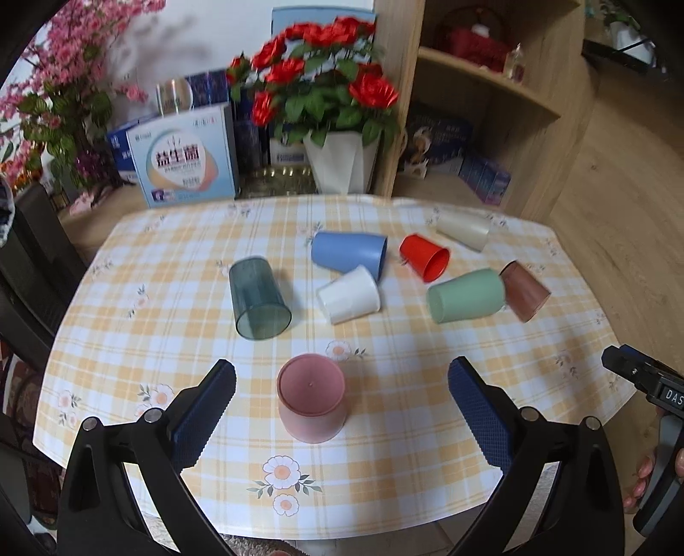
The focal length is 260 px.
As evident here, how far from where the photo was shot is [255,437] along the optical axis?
0.244 meters

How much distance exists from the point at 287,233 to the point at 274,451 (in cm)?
36.5

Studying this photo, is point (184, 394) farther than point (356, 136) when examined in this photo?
No

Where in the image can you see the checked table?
(411, 411)

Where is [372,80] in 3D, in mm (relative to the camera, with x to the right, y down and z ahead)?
(51, -327, 328)

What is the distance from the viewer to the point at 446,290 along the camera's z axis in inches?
13.29

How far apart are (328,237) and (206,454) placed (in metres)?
0.335

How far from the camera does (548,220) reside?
612 mm

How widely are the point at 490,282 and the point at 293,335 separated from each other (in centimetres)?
28.5

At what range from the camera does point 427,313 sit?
0.377m

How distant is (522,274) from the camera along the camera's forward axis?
1.209 ft

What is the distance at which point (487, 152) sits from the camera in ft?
2.339

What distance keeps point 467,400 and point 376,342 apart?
0.825ft

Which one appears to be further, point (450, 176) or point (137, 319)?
point (450, 176)

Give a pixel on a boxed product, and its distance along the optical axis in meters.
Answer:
(184, 165), 0.512 meters

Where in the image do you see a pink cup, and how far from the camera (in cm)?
(311, 402), 18.3 cm

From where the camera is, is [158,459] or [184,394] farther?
[184,394]

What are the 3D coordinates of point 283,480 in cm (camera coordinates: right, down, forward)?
(-6.0, 20.6, 21.6)

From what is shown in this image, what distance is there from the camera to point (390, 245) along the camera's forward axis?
1.556 ft

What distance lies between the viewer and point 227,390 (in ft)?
0.330
